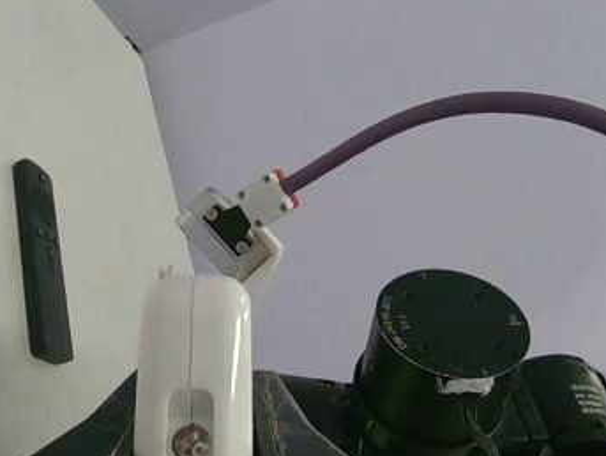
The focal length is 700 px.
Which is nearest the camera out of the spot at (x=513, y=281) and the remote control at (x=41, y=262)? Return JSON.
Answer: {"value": "remote control at (x=41, y=262)"}
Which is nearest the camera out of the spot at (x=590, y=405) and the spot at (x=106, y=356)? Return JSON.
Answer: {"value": "spot at (x=590, y=405)"}
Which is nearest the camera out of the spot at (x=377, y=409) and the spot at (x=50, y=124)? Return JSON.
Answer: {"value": "spot at (x=377, y=409)"}
